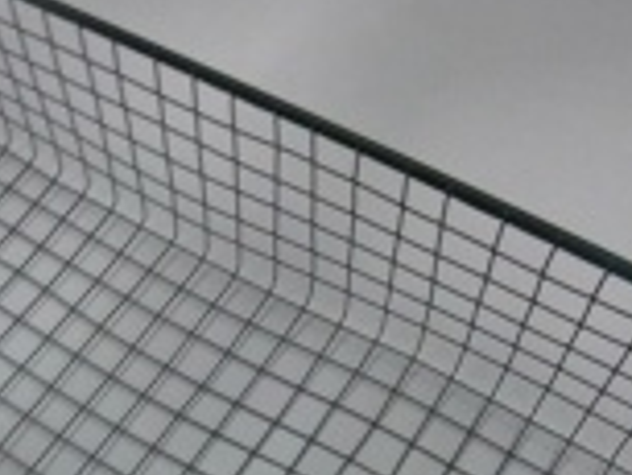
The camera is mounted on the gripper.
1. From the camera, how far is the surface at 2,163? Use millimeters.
Its depth is about 329 mm.
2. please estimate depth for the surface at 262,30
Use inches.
14.6 in or so.
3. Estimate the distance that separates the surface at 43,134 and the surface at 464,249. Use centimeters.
About 16.1 cm, straight-line.
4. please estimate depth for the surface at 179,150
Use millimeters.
Somewhere near 333 mm.
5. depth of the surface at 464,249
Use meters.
I'd estimate 0.310 m.
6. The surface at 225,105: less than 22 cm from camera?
nope
